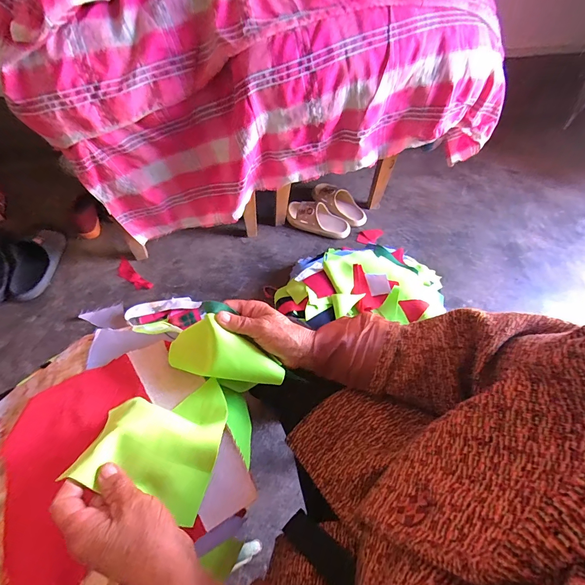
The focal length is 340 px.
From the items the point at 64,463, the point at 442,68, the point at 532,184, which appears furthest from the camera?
the point at 532,184

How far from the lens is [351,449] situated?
388 mm

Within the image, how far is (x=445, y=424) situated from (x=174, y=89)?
0.722m

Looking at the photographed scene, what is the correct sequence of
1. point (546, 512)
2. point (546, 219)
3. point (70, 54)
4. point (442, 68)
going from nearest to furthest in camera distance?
1. point (546, 512)
2. point (70, 54)
3. point (442, 68)
4. point (546, 219)

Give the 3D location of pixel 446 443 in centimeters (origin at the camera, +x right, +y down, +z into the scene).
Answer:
(12.3, 12.1, 26.9)

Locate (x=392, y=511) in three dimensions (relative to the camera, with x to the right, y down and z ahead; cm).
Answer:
(7.7, 16.9, 25.8)

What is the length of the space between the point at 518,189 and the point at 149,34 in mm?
1353

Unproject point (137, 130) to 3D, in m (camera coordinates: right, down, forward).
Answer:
(-0.325, -0.339, 0.703)

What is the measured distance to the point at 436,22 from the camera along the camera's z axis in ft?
2.145

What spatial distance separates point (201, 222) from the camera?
2.953 feet

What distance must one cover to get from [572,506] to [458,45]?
0.833 meters

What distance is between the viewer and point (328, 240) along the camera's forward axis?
1109 mm

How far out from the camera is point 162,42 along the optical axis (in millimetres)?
617

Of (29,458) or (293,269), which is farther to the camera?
(293,269)

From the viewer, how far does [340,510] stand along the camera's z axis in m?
0.359

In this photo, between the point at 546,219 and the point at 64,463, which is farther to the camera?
the point at 546,219

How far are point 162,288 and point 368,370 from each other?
75.9 cm

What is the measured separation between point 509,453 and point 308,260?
0.762 m

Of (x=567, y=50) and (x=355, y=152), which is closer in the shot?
(x=355, y=152)

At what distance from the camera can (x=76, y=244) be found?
1.047m

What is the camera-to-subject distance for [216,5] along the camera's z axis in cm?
59.8

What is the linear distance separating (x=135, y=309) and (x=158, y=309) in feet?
0.200

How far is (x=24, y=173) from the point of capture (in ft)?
3.408
